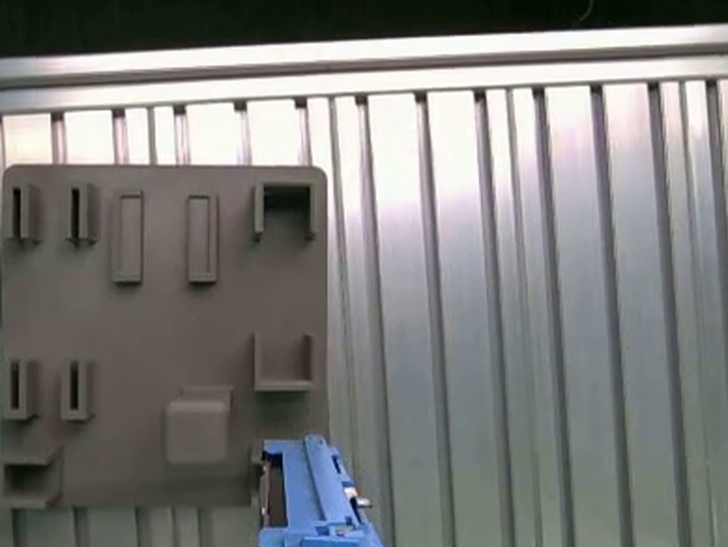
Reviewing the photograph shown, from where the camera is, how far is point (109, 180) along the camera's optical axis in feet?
1.48

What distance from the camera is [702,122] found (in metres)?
0.53

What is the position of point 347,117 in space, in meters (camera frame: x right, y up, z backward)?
(-0.012, 0.102, -0.491)

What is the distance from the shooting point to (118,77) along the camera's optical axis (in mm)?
469

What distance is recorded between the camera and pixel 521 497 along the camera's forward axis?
499mm

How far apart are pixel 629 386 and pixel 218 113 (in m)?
0.33

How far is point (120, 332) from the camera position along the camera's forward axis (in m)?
0.45

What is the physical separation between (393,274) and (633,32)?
0.753 ft

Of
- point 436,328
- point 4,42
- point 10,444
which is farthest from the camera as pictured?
point 4,42

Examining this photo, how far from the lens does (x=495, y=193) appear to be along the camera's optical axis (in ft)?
1.66

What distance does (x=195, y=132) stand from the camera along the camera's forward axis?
18.63 inches

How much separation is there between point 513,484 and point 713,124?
27.9cm

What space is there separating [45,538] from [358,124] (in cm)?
33.6

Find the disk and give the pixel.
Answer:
(309, 523)

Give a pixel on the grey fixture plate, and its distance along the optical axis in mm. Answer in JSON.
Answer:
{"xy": [161, 340], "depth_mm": 454}

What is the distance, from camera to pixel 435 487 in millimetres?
490

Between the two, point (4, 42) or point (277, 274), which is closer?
point (277, 274)

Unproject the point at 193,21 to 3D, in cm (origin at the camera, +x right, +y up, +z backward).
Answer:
(-29.8, 43.9, -127.8)

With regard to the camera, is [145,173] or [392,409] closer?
[145,173]
